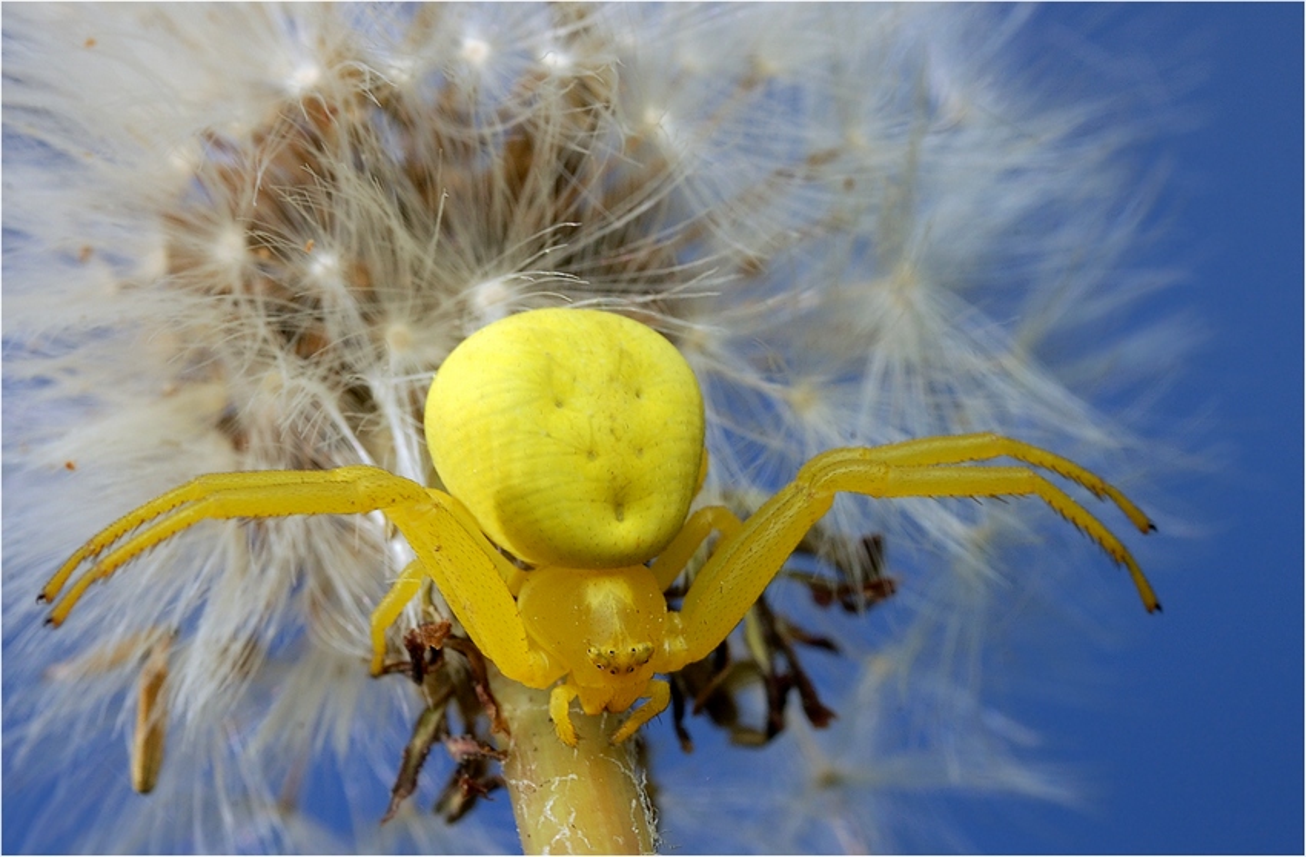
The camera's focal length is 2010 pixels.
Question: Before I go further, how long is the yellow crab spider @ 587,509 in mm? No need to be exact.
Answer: 25

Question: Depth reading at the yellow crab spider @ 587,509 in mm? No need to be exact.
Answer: 47

